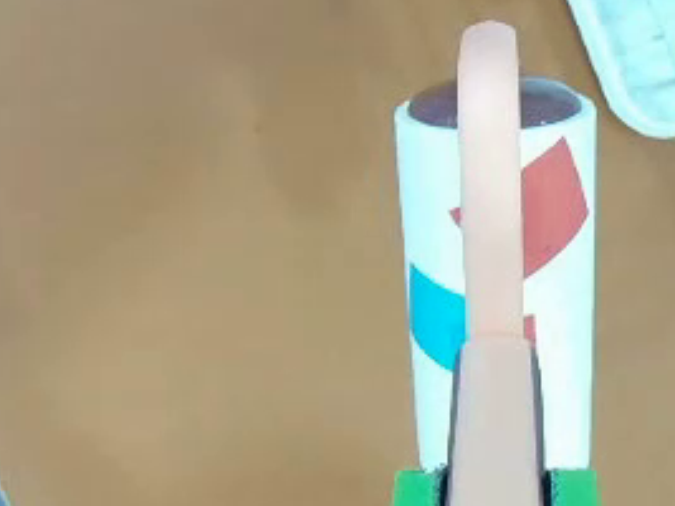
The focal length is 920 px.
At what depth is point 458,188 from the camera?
0.167 m

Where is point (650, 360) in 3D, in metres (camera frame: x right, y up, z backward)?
(0.165, -0.057, -0.462)

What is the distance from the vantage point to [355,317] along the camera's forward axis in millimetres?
447

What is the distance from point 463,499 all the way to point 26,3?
37.9 cm

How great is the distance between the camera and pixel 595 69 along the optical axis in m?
0.442

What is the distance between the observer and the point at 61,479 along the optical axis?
43.8 centimetres

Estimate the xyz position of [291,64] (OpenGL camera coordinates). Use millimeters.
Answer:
(-23, 91, -439)

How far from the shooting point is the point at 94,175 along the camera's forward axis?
43.4 cm

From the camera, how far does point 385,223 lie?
44.7 centimetres

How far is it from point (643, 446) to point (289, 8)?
0.959 ft

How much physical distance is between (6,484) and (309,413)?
0.161m

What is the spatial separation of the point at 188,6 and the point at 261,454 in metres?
0.221

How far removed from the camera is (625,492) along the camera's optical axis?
46.4cm

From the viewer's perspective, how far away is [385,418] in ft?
1.479

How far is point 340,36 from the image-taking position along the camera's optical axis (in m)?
0.440

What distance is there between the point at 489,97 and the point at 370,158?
290mm

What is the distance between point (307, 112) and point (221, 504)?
0.648 feet

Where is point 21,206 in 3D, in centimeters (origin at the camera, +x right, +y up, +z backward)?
(-15.5, 2.3, -43.1)
